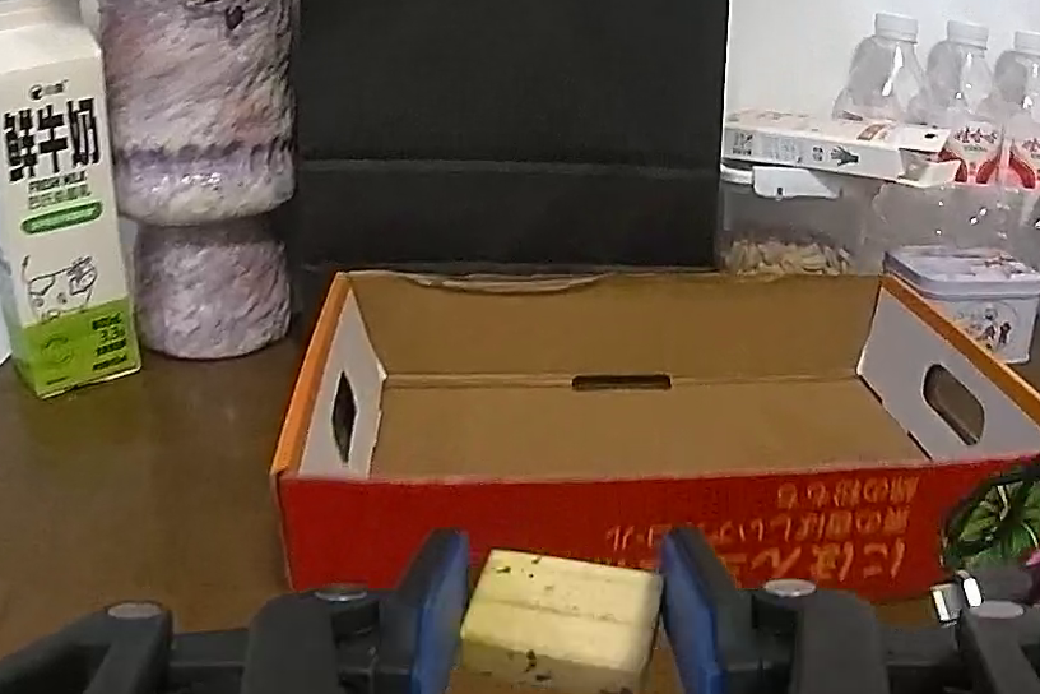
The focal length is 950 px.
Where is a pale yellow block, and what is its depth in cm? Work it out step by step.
Pixel: (560, 632)
Edges: (469, 608), (656, 639)
Apparent size = √((656 - 469)² + (639 - 608)²) = 190 px
Physical size ≈ 2.6 cm
Distance = focal length × physical size / apparent size = 950 × 2.6 / 190 = 13.0 cm
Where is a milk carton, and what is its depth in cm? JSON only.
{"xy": [55, 191], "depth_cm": 49.0}
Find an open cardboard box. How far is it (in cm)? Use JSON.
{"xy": [637, 502], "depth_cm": 33.4}
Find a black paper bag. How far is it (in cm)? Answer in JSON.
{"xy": [512, 42], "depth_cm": 54.0}
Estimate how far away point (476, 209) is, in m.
0.570
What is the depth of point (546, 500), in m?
0.330
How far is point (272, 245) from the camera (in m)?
0.586
